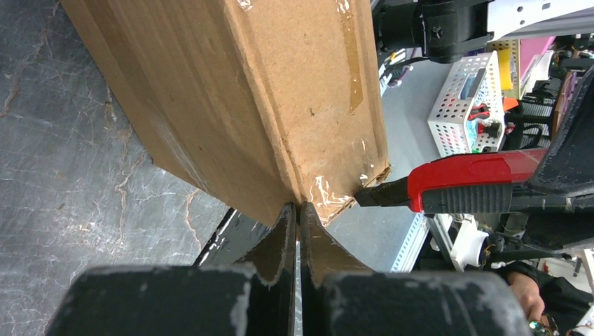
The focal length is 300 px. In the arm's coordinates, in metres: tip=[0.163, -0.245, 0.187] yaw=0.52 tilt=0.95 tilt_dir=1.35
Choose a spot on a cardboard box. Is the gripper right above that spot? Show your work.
Cardboard box: at (242, 76)
Spot straight below the gripper: (164, 155)
Offset right in the picture ≈ -0.032 m (as if seen from straight overhead; perspective puts the point's pixel right of the landing spot)
Offset up in the picture ≈ 0.060 m
Picture right, in the arm's axes = (cos(yaw), sin(yaw)) = (cos(0.52), sin(0.52)) = (0.868, 0.497)
Picture up, in the arm's axes = (-sin(yaw), cos(yaw)) = (-0.497, 0.868)
Move = offset right × picture right + offset up × picture up = -0.032 × (0.868, 0.497) + 0.060 × (-0.497, 0.868) = (-0.058, 0.036) m
New position = tip + move = (0.163, -0.245) + (-0.058, 0.036) = (0.105, -0.209) m
Length of the move = √((-0.058)² + 0.036²) = 0.068 m
Lined up (within 0.02 m)? 0.068 ≥ 0.02, so no
